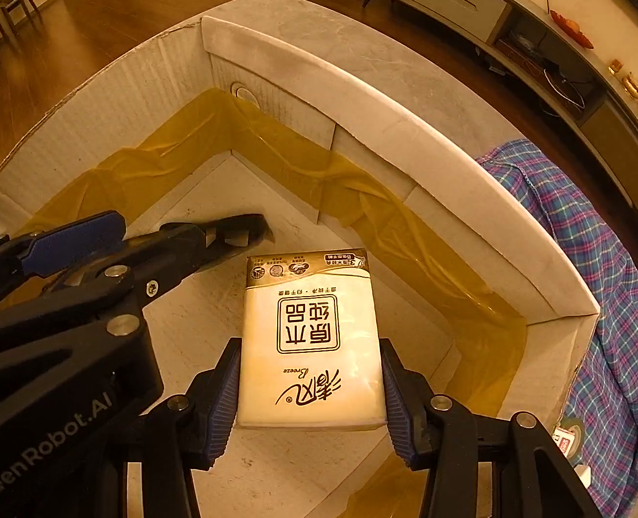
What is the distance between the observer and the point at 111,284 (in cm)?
6.2

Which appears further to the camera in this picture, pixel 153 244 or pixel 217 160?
pixel 217 160

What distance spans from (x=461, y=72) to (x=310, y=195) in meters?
1.30

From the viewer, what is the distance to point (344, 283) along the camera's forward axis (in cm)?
11.8

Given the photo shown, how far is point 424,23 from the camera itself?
112.6 cm

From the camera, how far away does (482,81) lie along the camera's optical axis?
1015mm

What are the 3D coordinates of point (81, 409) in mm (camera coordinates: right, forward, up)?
(-38, 33, -24)

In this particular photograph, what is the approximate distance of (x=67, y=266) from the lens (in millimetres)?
98

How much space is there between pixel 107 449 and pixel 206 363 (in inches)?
4.81

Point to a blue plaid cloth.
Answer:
(603, 278)

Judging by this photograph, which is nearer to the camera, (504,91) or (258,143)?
(258,143)

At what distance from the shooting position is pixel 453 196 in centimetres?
9.7

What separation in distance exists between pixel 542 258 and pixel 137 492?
0.871 feet

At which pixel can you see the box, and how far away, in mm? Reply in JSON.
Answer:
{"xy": [407, 132], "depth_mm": 93}

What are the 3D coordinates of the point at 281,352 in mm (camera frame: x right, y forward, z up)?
(-13, 104, -33)

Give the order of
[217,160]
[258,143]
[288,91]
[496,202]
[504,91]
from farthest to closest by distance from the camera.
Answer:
[504,91], [217,160], [258,143], [288,91], [496,202]

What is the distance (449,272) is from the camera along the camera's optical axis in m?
0.13

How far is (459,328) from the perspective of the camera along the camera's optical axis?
162 millimetres

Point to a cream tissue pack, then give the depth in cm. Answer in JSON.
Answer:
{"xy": [309, 342], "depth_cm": 10.5}
